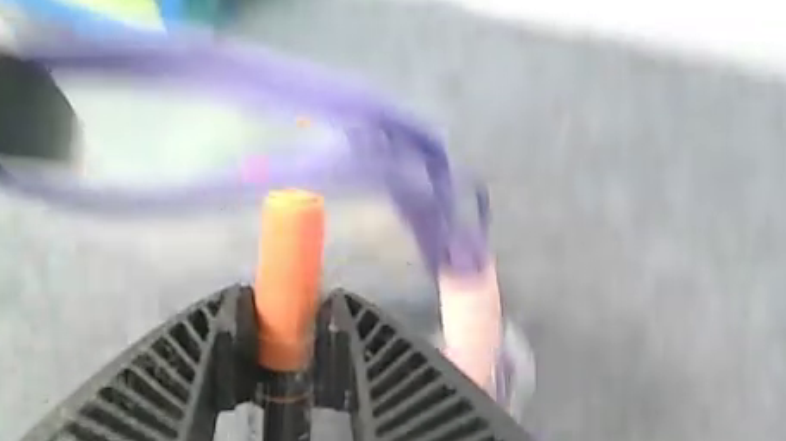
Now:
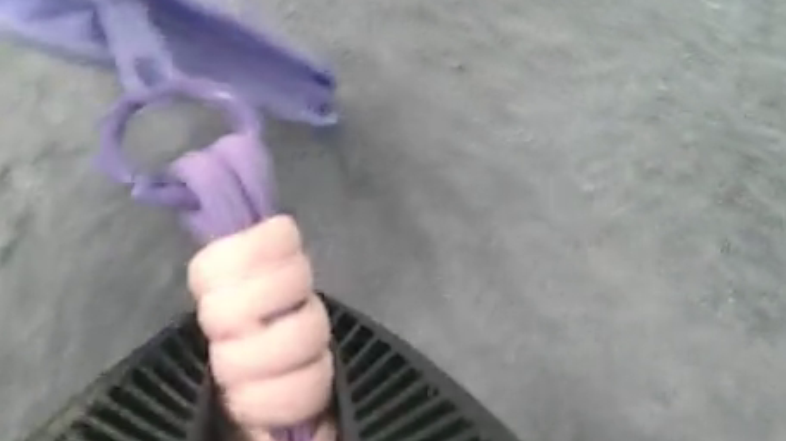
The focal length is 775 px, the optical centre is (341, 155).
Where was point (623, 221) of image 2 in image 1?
[765, 438]
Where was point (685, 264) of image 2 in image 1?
out of view
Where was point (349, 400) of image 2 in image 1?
on the gripper
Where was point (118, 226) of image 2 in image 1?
out of view
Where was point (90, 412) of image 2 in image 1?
on the gripper
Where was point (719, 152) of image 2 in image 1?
out of view
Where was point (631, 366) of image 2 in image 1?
out of view
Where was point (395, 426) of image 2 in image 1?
on the gripper
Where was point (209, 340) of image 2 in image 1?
on the gripper
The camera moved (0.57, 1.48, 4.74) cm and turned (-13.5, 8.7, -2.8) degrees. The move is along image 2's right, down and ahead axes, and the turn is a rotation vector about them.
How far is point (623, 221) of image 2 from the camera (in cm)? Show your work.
In image 1: (765, 438)
Lens distortion: small
With the camera's turn undone = (765, 438) rotated by (13.5, -8.7, 2.8) degrees = (596, 248)
Parallax in x = 596 - 623 = -27 px
Pixels from centre = 596 - 341 = 255 px
Depth = (focal length × move right - pixels from centre × move ahead) / parallax = (775 × 0.57 - 255 × 4.74) / (-27) = (441.75 - 1208.7) / (-27) = -766.95 / (-27) = 28.4 cm
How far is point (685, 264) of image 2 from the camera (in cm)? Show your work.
In image 1: out of view, so can't triangulate
Depth by eye ≈ 27.2 cm
